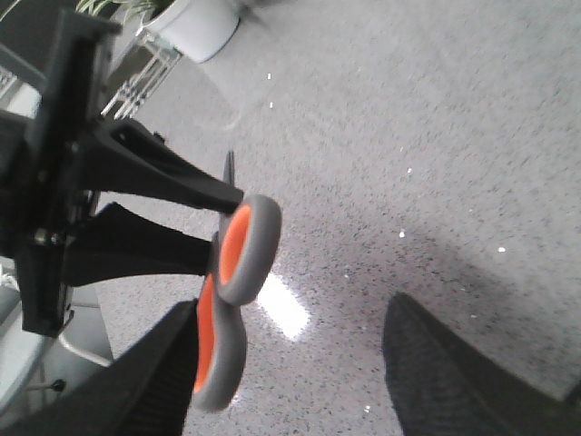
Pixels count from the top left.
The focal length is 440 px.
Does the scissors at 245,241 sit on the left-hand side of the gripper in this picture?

yes

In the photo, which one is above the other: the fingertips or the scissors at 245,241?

the scissors at 245,241

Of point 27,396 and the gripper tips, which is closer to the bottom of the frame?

point 27,396

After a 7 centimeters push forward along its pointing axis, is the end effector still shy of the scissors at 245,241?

no

